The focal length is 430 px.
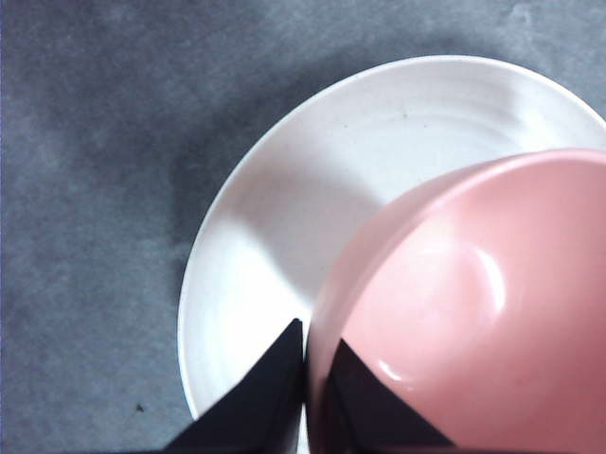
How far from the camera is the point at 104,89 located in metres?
0.164

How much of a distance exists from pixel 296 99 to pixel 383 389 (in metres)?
0.126

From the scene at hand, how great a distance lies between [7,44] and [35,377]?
0.426ft

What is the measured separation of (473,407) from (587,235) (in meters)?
0.071

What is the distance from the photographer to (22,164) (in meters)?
0.164

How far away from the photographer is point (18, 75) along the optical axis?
15.9cm

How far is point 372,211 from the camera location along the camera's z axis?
18.2cm

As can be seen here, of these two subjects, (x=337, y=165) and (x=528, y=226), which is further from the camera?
(x=337, y=165)

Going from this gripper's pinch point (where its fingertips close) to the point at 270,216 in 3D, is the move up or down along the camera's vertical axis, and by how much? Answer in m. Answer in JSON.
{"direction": "up", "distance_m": 0.034}

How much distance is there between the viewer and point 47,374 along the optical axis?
17.6 centimetres

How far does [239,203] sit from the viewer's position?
0.540 ft

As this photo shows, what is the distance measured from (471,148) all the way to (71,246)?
168 millimetres

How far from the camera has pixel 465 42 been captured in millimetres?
182

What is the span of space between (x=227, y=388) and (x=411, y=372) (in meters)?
0.074

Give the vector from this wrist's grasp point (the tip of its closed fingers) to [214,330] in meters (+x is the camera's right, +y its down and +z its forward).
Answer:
(-0.039, 0.011, 0.047)

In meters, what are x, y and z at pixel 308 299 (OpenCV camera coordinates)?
(-0.001, 0.031, 0.183)

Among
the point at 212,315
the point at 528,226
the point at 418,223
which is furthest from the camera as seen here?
the point at 212,315

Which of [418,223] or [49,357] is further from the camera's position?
[49,357]

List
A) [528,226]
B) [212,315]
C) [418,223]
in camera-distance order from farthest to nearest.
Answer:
[212,315] → [528,226] → [418,223]

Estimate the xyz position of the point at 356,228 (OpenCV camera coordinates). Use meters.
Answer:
(0.020, 0.000, 0.182)

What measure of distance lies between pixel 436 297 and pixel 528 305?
3.2 cm

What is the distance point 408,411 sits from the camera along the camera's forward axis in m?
0.076

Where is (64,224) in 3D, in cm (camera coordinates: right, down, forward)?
(-9.6, -0.1, 16.9)

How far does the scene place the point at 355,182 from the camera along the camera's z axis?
0.178 m

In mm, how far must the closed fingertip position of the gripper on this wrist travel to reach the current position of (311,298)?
60

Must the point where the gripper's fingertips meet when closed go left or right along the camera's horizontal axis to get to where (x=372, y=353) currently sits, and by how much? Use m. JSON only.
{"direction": "right", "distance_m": 0.022}
